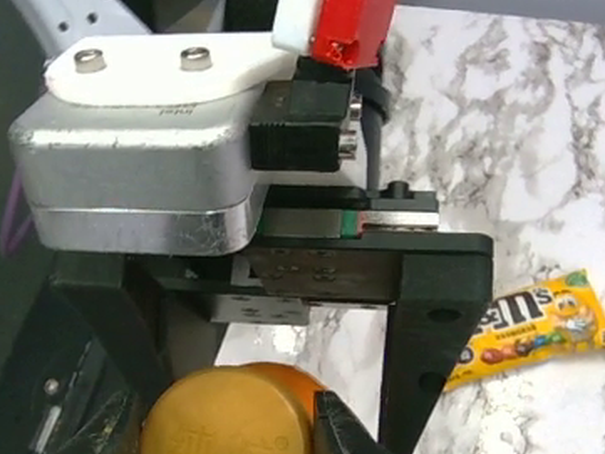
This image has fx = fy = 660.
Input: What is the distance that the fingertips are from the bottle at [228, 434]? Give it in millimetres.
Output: Roughly 18 millimetres.
